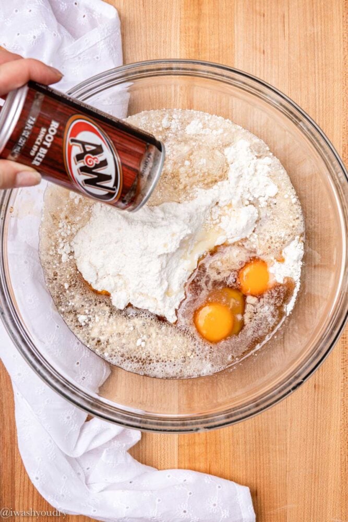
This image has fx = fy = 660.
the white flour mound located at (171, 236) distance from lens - 0.537 m.
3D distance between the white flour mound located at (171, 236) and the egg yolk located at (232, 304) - 0.089 m.
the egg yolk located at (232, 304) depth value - 0.578 m.
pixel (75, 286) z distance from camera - 0.585 m.
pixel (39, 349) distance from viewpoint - 0.581 m.
